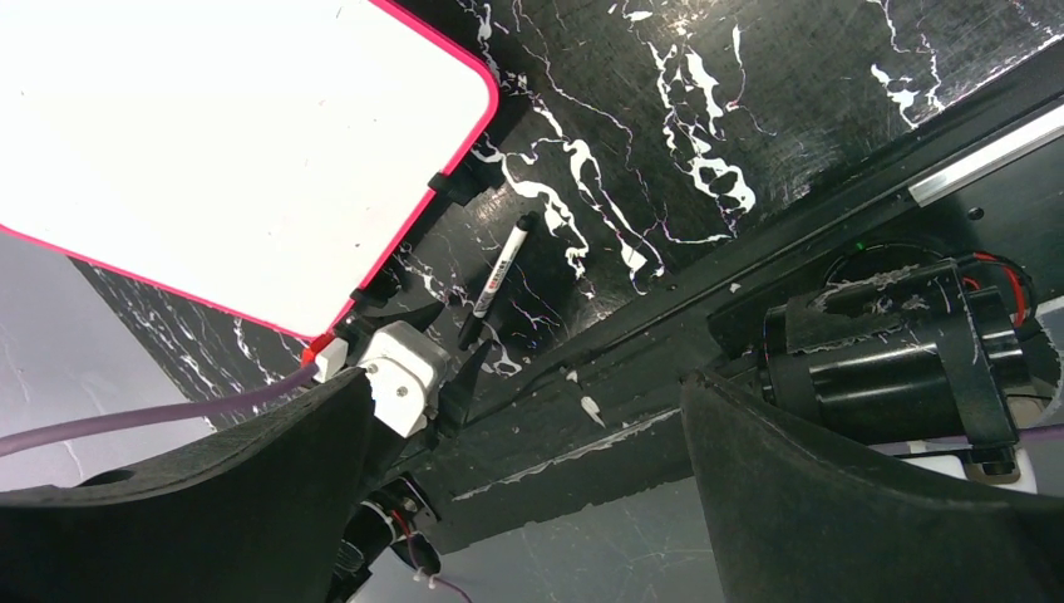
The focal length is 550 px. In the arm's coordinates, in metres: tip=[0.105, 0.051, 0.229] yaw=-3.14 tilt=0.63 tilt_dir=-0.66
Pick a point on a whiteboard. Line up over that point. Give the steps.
Whiteboard: pixel (231, 131)
Where the gripper would land: (705, 177)
Offset right in the image ≈ -0.282 m
Offset up in the image ≈ 0.017 m
Image right, in the arm's axes = (cos(yaw), sin(yaw)) = (cos(-3.14), sin(-3.14)) = (-1.000, -0.002)
Image up, in the arm's axes = (-sin(yaw), cos(yaw)) = (0.002, -1.000)
Move = offset right * image right + offset up * image up = -0.282 * (-1.000, -0.002) + 0.017 * (0.002, -1.000) = (0.282, -0.016) m
Goal = tip + move = (0.105, 0.051) + (0.282, -0.016) = (0.387, 0.035) m
Distance to move = sqrt(0.282^2 + (-0.016)^2) = 0.282 m
Lined up to begin with (within 0.02 m)? 0.282 >= 0.02, so no
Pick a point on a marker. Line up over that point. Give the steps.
Marker: pixel (474, 320)
Where the gripper would land: (705, 177)
Offset right in the image ≈ -0.165 m
Offset up in the image ≈ -0.140 m
Image right, in the arm's axes = (cos(yaw), sin(yaw)) = (cos(-3.14), sin(-3.14)) = (-1.000, -0.002)
Image up, in the arm's axes = (-sin(yaw), cos(yaw)) = (0.002, -1.000)
Move = offset right * image right + offset up * image up = -0.165 * (-1.000, -0.002) + (-0.140) * (0.002, -1.000) = (0.165, 0.140) m
Goal = tip + move = (0.105, 0.051) + (0.165, 0.140) = (0.270, 0.191) m
Distance to move = sqrt(0.165^2 + 0.140^2) = 0.216 m
Lined up to begin with (within 0.02 m)? 0.216 >= 0.02, so no
